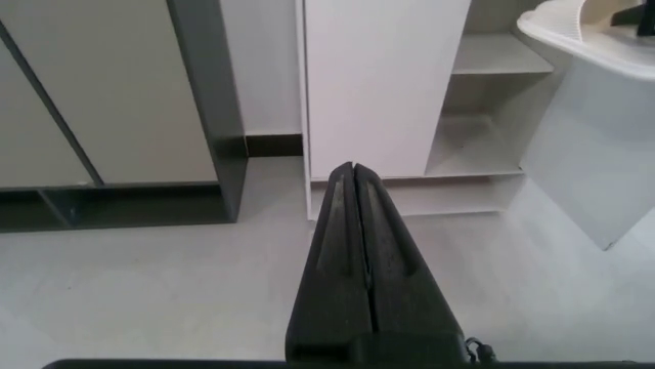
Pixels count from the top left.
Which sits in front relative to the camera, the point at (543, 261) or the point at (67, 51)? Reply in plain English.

The point at (67, 51) is closer.

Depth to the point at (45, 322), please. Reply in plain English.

0.622 meters or so.

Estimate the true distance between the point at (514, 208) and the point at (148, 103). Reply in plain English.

Roughly 0.832 meters.

